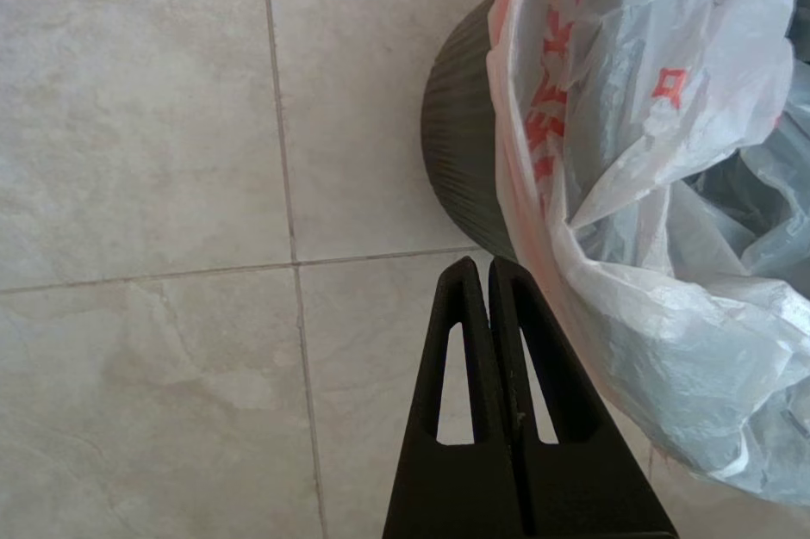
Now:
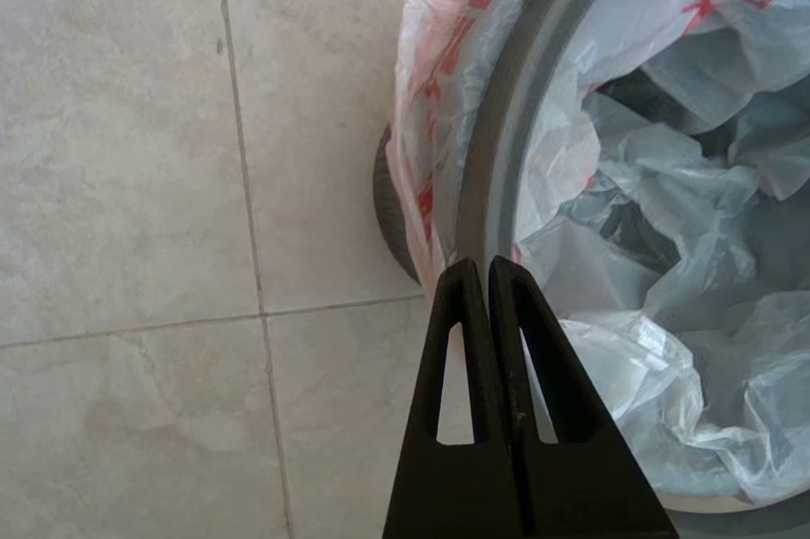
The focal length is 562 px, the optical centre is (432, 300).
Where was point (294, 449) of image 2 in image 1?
[325, 409]
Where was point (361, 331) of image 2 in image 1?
[401, 284]
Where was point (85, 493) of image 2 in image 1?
[104, 449]
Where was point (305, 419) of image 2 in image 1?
[338, 378]
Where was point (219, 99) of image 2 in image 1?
[249, 13]
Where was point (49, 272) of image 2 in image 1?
[60, 209]
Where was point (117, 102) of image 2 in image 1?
[133, 13]
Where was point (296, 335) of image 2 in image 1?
[331, 287]
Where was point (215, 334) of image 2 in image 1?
[243, 283]
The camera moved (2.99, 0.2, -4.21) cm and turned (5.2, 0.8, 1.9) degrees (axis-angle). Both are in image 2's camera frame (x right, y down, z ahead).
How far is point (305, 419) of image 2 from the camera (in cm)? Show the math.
Match in image 1: (338, 378)
Lens distortion: small
Corrected for the turn = (338, 378) rotated by (-5.2, -0.8, -1.9) degrees = (332, 434)
Shift in x = 332 - 305 = 27 px
Pixels from centre = 332 - 432 = -100 px
Depth = (focal length * move right - pixels from centre * move ahead) / shift = (562 * 2.99 - (-100) * (-4.21)) / 27 = (1680.38 - 421) / 27 = 1259.38 / 27 = 46.6 cm
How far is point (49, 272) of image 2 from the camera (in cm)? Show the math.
Match in image 1: (60, 209)
Lens distortion: small
Corrected for the turn = (60, 209) rotated by (-5.2, -0.8, -1.9) degrees = (50, 273)
Shift in x = 50 - 49 = 1 px, too small to triangulate
Depth by eye ≈ 39.3 cm
